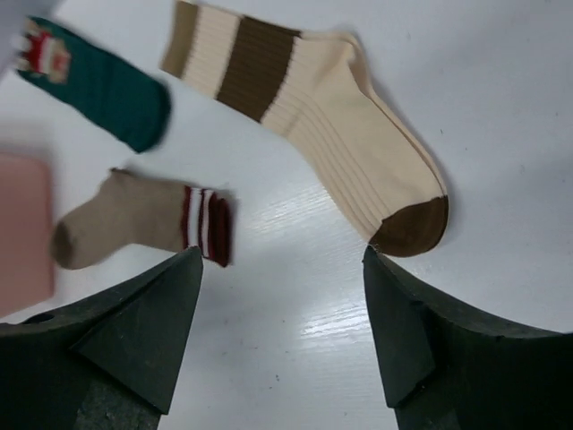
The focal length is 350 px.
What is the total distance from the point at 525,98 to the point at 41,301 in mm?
646

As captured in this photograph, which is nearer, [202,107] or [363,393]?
[363,393]

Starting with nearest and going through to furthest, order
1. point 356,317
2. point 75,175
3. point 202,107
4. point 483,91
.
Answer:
point 483,91 → point 356,317 → point 202,107 → point 75,175

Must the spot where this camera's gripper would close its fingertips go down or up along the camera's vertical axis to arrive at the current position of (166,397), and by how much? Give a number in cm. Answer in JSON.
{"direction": "down", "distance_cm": 4.0}

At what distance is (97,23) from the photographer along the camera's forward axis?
419 mm

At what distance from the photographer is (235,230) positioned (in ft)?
1.18

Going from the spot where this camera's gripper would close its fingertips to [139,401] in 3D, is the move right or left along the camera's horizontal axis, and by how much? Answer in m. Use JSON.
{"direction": "left", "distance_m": 0.035}

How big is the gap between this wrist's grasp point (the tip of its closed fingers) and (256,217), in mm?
200

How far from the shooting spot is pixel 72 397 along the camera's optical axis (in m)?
0.07

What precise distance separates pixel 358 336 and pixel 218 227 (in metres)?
0.17

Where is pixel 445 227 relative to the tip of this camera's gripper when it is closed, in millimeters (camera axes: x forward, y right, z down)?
(103, 114, -8)

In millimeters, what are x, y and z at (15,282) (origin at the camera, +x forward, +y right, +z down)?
(484, -387, 97)

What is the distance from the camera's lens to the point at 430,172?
10.17 inches

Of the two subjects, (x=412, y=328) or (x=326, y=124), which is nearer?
(x=412, y=328)

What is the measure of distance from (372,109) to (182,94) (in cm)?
20.9

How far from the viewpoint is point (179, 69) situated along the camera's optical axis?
1.165ft

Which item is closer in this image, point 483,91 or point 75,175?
point 483,91

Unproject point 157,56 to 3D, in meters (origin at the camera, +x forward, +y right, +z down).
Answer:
(0.380, -0.149, -0.170)

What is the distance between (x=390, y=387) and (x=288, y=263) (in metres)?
0.23

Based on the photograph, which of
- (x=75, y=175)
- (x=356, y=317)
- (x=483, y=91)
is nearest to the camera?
(x=483, y=91)

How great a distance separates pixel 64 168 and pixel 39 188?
50mm

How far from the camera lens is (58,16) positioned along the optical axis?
45.1cm

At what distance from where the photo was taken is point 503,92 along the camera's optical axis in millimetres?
237

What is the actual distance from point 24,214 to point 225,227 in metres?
0.33

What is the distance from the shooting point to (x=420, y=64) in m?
0.26

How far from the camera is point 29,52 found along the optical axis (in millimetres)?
456

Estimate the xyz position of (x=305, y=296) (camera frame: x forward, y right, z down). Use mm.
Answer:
(331, 11, 78)
